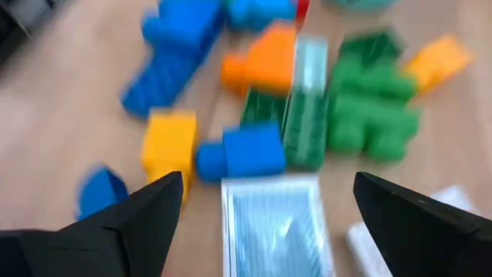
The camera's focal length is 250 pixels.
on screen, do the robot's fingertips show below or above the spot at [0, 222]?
Above.
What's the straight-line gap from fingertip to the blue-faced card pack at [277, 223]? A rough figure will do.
About 6 centimetres.
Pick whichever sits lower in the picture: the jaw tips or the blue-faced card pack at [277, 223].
The blue-faced card pack at [277, 223].
